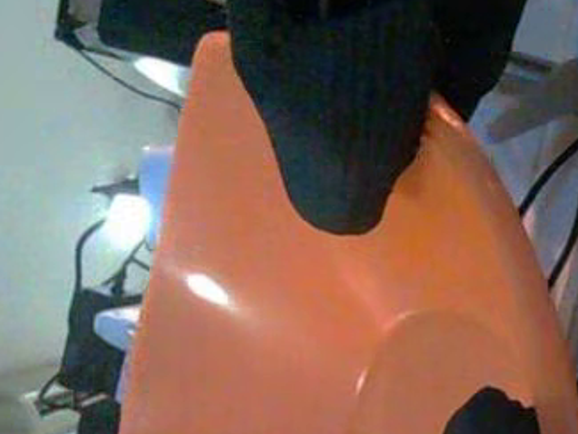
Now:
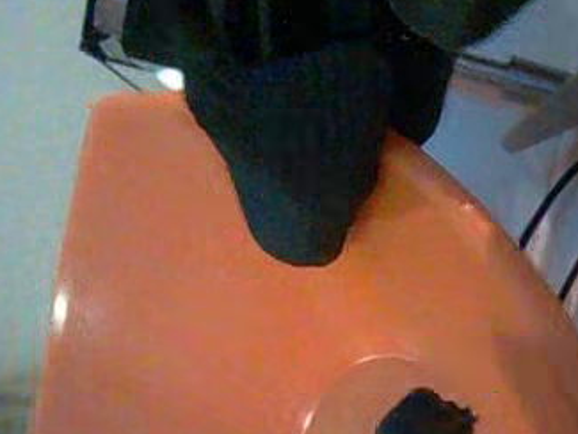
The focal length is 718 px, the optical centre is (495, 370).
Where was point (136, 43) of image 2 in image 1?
[112, 31]
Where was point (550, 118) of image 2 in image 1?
[534, 108]
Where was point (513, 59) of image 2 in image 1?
hidden
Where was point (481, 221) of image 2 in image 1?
moved
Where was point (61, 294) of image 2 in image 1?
moved
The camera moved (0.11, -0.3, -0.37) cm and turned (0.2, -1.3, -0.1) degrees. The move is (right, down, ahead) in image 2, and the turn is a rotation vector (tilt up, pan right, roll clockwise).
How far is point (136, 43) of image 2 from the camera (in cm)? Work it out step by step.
In image 1: (112, 31)
Lens distortion: too large to triangulate
Estimated depth ~ 50.5 cm
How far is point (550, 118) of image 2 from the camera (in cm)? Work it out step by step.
In image 1: (534, 108)
Lens distortion: small
With the camera's turn undone = (534, 108) rotated by (-0.2, 1.3, 0.1) degrees = (551, 111)
Disparity in y = 111 - 118 = -7 px, too small to triangulate
Estimated depth ~ 41.1 cm
